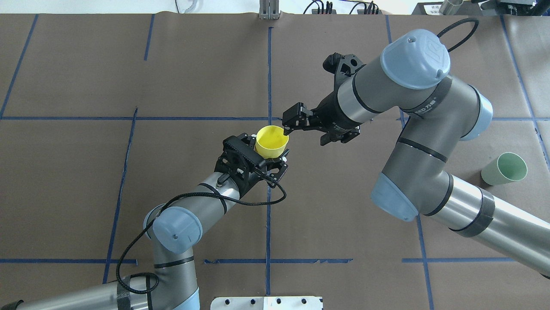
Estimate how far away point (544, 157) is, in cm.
86.0
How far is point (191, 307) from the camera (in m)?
0.564
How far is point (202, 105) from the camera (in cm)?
91.2
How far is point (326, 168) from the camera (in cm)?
84.4
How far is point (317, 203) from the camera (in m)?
0.809
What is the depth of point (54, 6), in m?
1.181
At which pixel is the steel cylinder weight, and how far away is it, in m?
(448, 7), 1.076 m
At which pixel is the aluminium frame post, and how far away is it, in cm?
(269, 9), 99.2 cm
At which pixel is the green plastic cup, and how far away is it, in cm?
(508, 167), 81.1 cm
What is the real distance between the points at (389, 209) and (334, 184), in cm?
37.9
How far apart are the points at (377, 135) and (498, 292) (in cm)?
48.7
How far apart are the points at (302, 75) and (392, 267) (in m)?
0.607
